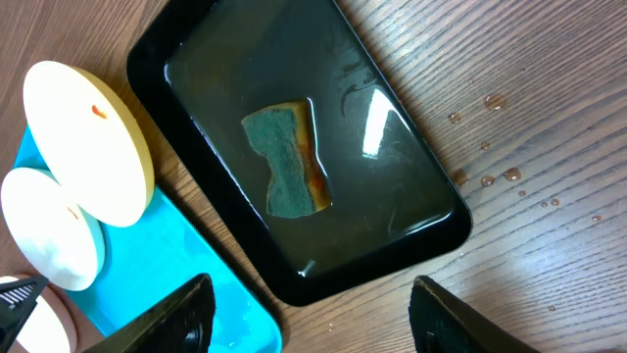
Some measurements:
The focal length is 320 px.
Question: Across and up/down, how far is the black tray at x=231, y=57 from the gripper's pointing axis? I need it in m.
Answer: left: 0.071, up: 0.050

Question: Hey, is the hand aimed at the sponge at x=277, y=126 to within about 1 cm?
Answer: No.

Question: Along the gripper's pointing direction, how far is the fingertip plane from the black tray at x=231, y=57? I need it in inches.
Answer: 8.8

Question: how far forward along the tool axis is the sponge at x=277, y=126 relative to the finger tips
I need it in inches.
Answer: 6.9

